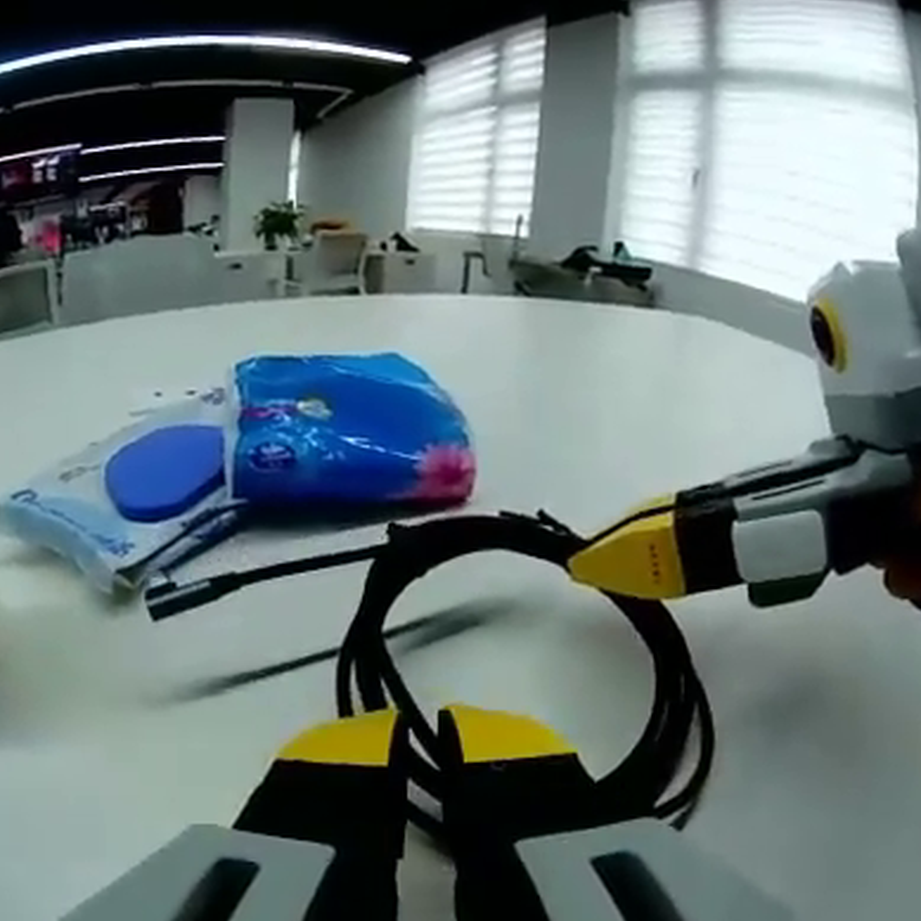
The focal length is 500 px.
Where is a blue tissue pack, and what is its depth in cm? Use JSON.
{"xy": [332, 427], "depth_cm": 25.7}
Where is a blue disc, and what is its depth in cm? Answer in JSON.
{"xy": [169, 467], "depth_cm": 26.6}
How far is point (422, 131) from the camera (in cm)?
381.8
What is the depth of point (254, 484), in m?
0.233
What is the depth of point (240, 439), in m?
0.232
